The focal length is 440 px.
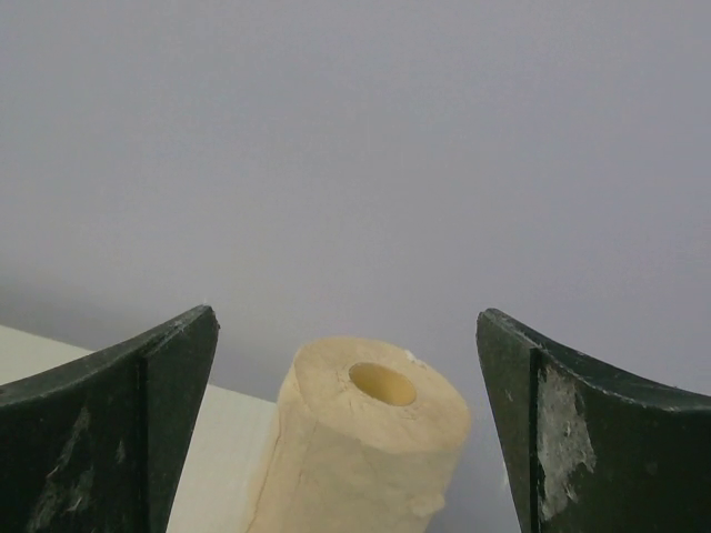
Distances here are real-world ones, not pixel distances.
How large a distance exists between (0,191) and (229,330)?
217 mm

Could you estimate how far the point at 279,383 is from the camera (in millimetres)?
415

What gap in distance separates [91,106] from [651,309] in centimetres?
50.3

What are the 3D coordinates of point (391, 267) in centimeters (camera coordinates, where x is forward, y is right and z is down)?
(38.4, 2.4, 0.3)

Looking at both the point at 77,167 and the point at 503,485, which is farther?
the point at 503,485

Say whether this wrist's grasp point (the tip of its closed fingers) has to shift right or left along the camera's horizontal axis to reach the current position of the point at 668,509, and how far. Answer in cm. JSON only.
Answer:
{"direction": "right", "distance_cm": 4.9}

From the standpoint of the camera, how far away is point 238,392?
41.7cm

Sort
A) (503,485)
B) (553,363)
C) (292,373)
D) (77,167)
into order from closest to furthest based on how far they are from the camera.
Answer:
(553,363) → (292,373) → (77,167) → (503,485)

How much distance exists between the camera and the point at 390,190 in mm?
363

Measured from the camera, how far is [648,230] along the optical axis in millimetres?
370

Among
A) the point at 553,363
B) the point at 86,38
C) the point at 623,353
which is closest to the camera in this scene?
the point at 553,363

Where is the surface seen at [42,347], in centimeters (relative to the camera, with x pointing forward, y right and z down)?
(35.0, -26.0, 6.8)

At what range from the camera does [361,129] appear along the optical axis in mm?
348

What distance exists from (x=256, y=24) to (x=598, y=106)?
0.269 meters

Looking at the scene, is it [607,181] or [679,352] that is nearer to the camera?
[607,181]

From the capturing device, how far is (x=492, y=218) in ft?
1.216

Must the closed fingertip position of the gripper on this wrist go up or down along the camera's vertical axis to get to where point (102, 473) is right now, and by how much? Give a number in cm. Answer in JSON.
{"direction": "down", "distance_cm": 2.3}

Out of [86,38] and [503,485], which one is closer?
[86,38]

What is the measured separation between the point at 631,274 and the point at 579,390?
358mm

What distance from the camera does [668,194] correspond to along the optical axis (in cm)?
36.0

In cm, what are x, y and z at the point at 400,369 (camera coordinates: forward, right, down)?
(27.3, 2.3, 6.6)

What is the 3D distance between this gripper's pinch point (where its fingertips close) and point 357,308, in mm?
247

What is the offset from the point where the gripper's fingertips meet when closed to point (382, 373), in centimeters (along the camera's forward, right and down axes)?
(11.9, 1.5, 5.1)

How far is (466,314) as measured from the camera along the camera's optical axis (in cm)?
39.8

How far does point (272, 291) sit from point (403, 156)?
163 mm

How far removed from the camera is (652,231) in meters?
0.371

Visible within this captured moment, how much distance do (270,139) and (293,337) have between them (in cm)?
17.5
